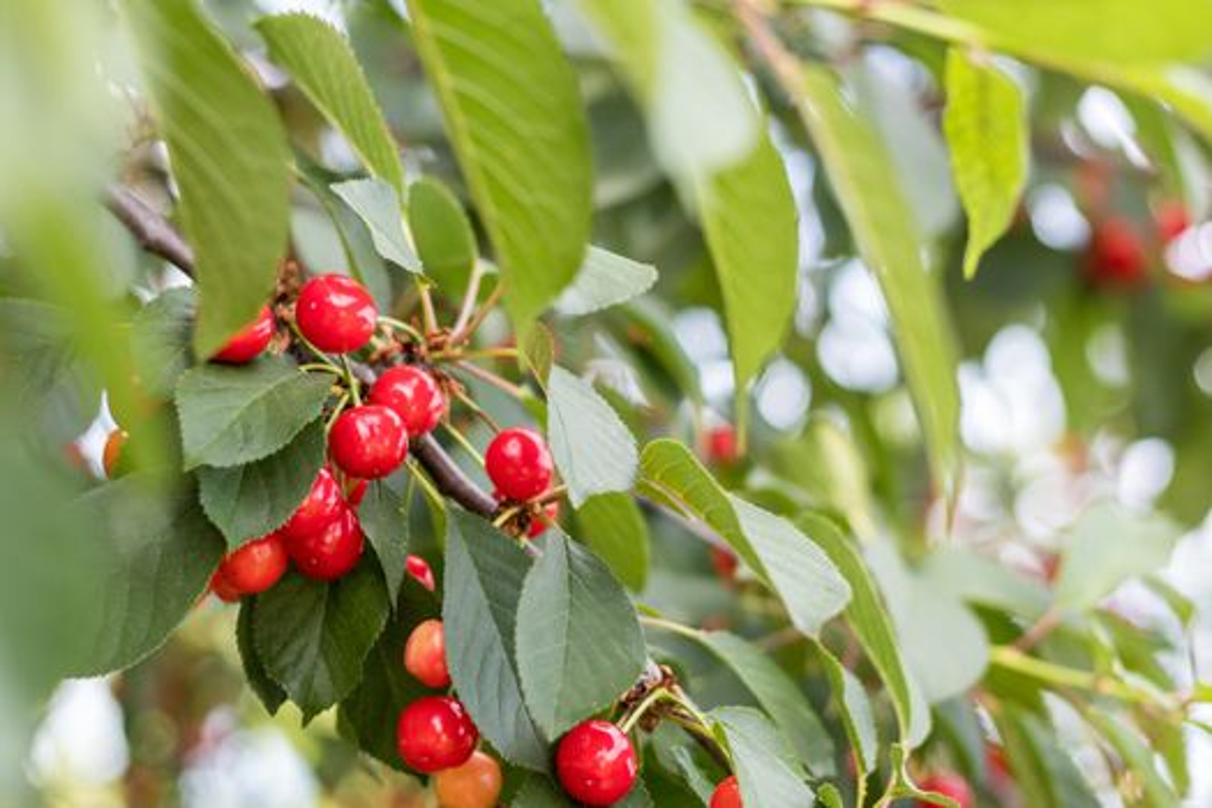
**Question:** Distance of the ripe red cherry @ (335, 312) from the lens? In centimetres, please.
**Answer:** 63.5 centimetres.

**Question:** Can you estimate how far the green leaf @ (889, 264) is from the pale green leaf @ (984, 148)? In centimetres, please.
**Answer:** 4.0 centimetres.

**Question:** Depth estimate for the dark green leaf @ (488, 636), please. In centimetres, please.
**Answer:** 63.9 centimetres.

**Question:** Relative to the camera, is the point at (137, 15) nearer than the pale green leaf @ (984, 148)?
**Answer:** Yes.

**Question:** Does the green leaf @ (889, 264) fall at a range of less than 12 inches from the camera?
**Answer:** No.

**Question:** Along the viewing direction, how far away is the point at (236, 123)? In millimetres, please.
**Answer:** 469 millimetres.

